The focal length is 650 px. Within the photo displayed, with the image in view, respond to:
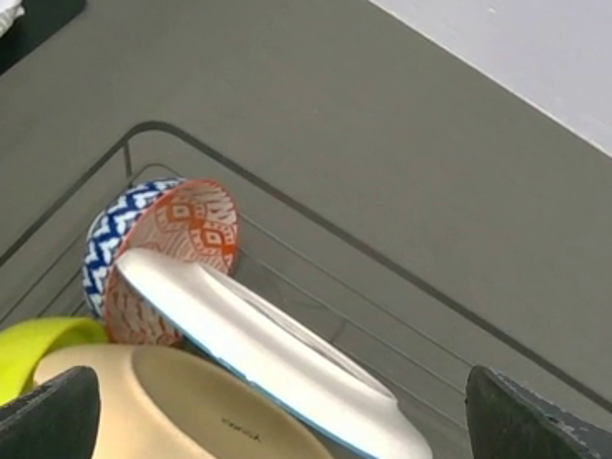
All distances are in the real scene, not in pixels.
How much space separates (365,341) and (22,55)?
14.43 inches

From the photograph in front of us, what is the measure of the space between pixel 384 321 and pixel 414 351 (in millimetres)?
33

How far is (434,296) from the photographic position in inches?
20.93

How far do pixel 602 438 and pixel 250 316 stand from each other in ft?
0.68

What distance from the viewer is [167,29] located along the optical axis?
0.61 meters

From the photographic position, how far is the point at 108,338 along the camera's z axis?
1.203ft

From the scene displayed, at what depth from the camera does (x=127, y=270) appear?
307 mm

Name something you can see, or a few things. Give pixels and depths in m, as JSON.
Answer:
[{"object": "blue-patterned bowl", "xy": [120, 228], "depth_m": 0.355}]

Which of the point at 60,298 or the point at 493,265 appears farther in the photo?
the point at 493,265

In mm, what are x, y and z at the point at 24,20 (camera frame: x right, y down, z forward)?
(-240, -177, 568)

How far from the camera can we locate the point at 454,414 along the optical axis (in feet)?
1.60

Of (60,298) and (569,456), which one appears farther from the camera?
(60,298)

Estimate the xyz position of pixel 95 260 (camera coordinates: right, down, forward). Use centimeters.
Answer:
(-11.7, 1.7, 36.0)

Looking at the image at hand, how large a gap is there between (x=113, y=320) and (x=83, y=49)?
0.974 ft

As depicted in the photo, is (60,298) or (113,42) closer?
(60,298)

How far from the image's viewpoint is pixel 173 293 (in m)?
0.29

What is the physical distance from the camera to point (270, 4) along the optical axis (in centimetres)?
66.0

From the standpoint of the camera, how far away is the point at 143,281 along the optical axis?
294 mm
